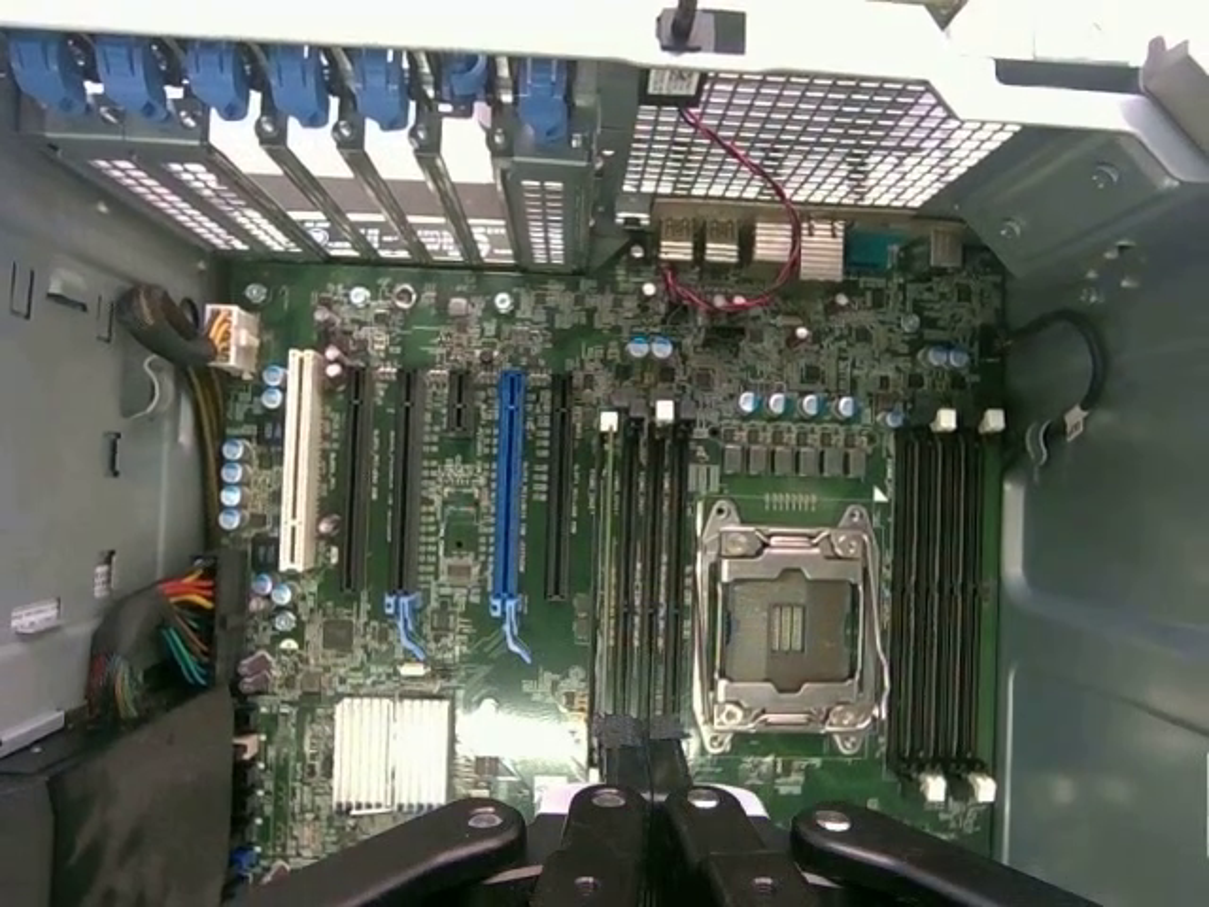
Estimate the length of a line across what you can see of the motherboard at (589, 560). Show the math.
Physical span ≈ 30.8 cm
Edges: (254, 567), (995, 553)
Span in pixels = √((995 - 254)² + (567 - 553)²) = 741 px
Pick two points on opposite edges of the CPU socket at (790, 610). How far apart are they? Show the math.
Physical span ≈ 8.3 cm
Edges: (790, 528), (790, 730)
Span in pixels = 730 - 528 = 202 px
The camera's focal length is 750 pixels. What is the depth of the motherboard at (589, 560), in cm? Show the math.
Depth = focal length · physical span / span in pixels = 750 · 30.8 / 741 = 31.2 cm
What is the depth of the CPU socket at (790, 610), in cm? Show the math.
Depth = focal length · physical span / span in pixels = 750 · 8.3 / 202 = 30.8 cm
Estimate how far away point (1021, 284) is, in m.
0.307
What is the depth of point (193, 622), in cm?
27.3
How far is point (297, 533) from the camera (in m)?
0.288
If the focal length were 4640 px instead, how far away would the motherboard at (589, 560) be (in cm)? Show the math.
Depth = focal length · physical span / span in pixels = 4640 · 30.8 / 741 = 192.9 cm
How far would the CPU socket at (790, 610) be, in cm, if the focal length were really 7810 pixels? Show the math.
Depth = focal length · physical span / span in pixels = 7810 · 8.3 / 202 = 320.9 cm
